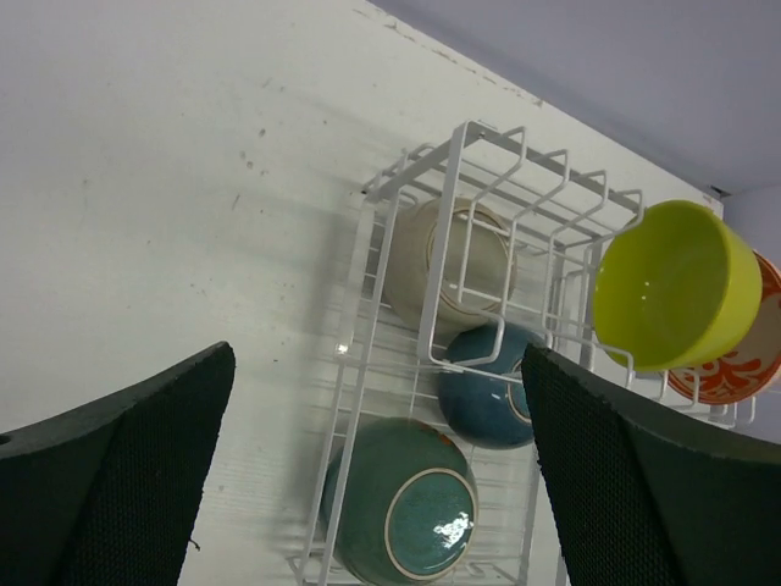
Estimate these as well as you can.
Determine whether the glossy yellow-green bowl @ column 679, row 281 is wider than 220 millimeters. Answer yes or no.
No

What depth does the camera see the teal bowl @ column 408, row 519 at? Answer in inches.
Approx. 15.4 inches

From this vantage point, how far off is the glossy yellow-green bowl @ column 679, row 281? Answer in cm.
Approx. 32.2 centimeters

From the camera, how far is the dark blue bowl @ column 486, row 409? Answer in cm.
Approx. 45.6 centimeters

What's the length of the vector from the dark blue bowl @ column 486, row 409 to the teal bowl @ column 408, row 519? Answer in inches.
Approx. 4.9 inches

